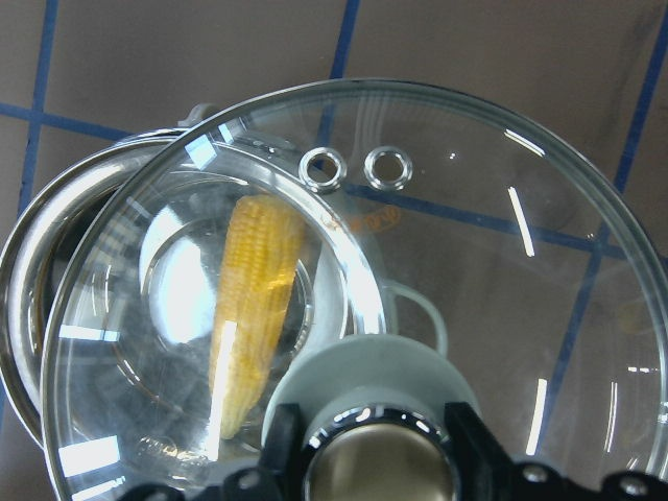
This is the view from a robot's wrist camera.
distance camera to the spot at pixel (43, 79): 40.4cm
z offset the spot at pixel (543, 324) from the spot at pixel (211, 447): 14.9cm
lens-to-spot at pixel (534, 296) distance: 38.6cm
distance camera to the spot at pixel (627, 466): 20.3cm
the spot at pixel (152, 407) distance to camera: 22.4cm
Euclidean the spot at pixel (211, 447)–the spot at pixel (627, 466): 18.9cm
